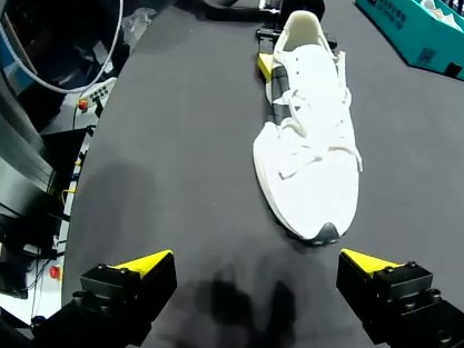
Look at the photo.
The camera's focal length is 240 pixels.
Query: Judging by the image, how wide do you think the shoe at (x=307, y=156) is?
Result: 4.0 inches
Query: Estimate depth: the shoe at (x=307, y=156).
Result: 8.5 inches
